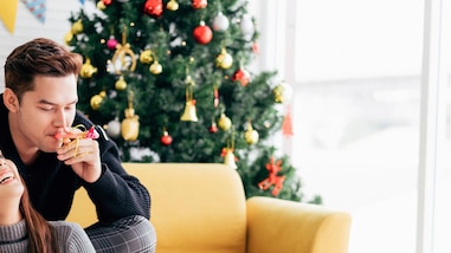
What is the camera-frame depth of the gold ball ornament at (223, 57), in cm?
364.5
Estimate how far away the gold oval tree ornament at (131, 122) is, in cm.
354.5
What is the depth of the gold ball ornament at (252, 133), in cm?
372.5
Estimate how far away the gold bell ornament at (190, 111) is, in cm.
355.3
